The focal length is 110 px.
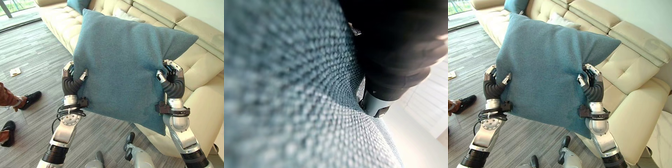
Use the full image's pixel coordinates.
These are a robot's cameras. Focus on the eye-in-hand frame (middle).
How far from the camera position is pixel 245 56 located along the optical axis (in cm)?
2.9

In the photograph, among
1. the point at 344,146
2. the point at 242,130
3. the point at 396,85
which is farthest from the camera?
the point at 396,85

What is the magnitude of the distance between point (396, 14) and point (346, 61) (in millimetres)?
28

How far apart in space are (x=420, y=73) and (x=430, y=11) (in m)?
0.03

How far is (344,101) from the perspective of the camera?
2.46 inches

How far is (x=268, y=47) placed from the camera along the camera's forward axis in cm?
3.4

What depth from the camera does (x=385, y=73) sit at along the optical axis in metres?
0.07

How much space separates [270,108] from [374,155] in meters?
0.06

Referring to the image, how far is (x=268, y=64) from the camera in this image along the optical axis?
34mm

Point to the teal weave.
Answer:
(294, 104)

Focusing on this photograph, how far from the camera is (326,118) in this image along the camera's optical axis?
0.05 metres

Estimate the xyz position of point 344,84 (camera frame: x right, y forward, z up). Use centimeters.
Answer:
(0.4, 6.6, 0.4)

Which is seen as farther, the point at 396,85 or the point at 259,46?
the point at 396,85

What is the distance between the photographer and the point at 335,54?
51 millimetres

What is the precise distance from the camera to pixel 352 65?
0.07 metres

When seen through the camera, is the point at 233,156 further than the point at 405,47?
No

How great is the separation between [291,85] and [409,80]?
2.56 inches

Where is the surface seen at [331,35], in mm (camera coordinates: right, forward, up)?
(-3, 47, 23)
